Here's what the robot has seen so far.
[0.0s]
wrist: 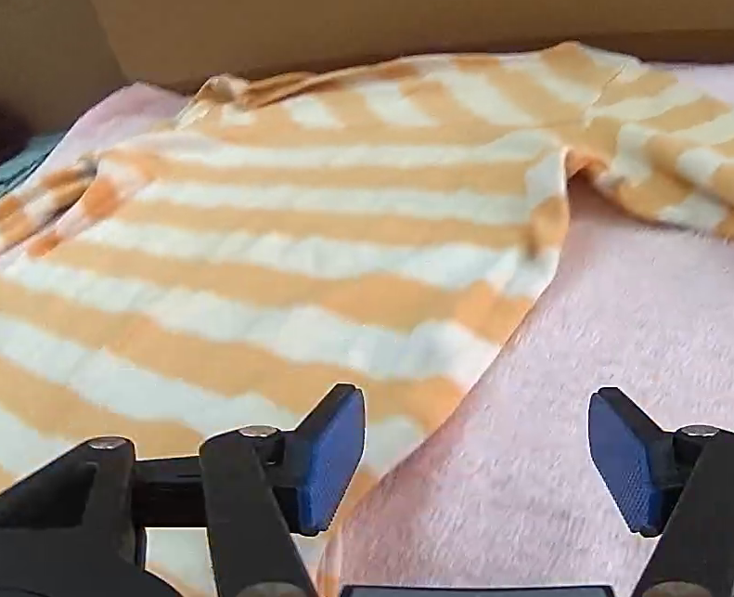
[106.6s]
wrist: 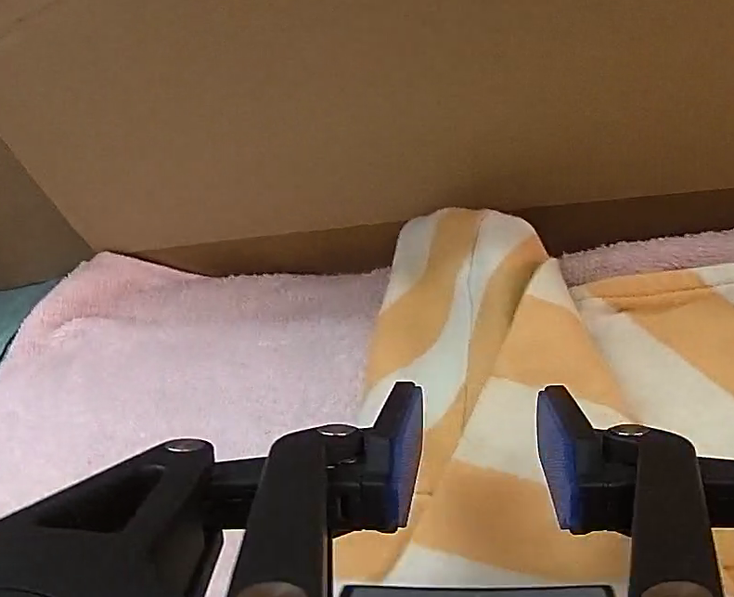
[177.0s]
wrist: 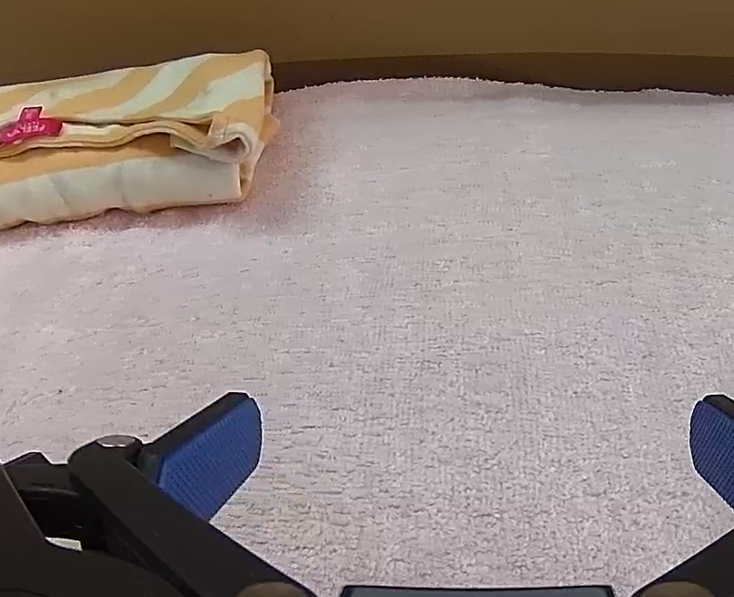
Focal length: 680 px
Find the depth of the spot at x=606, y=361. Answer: About 22.3 cm
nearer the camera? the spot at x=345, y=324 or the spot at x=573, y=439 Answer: The spot at x=573, y=439
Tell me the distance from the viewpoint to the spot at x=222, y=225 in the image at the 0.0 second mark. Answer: About 37.5 cm
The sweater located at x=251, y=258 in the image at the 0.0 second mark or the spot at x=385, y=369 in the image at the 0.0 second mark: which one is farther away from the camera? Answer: The sweater located at x=251, y=258 in the image at the 0.0 second mark
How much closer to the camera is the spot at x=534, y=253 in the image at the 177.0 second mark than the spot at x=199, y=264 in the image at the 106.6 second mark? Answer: 8.4 cm
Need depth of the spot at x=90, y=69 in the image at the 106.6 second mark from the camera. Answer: About 27.4 cm
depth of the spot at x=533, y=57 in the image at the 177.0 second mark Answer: About 39.7 cm
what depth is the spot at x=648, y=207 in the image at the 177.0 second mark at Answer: About 28.7 cm
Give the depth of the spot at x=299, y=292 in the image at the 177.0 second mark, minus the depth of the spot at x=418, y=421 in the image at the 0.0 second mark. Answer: 6.8 cm
